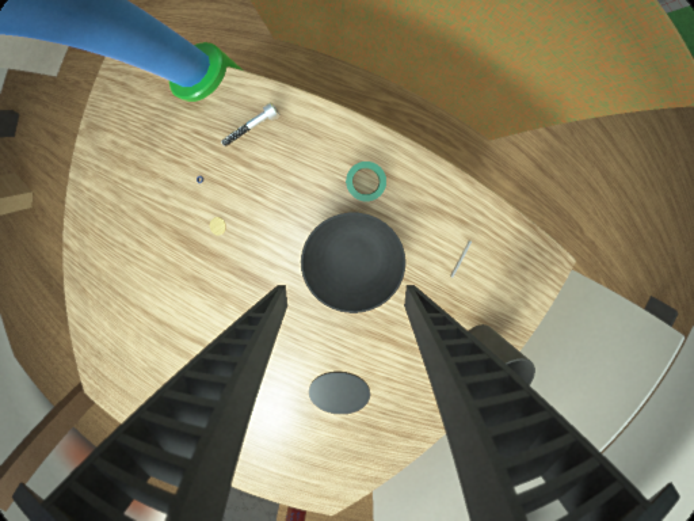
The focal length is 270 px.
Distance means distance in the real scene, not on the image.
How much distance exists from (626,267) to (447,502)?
5.521 feet

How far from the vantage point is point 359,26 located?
1.745 ft

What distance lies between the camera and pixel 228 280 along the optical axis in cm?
35.7

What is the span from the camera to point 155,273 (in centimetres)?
35.9

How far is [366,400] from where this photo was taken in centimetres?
40.9

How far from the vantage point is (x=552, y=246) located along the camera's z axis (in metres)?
0.328

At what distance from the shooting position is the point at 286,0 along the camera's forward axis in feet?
1.579

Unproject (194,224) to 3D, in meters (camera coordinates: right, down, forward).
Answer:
(-0.218, -0.051, 0.335)

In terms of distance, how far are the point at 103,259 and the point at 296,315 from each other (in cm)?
39.9

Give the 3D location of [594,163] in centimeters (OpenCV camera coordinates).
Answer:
(123.4, -48.3, 85.3)

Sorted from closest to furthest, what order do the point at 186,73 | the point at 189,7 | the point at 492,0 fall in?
1. the point at 186,73
2. the point at 492,0
3. the point at 189,7

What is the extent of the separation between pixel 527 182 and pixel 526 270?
830mm

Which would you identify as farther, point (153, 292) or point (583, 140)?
point (583, 140)

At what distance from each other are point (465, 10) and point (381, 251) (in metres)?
0.500

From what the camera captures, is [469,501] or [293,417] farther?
[293,417]

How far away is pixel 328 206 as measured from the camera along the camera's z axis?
1.066ft

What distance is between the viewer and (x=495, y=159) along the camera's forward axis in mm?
895
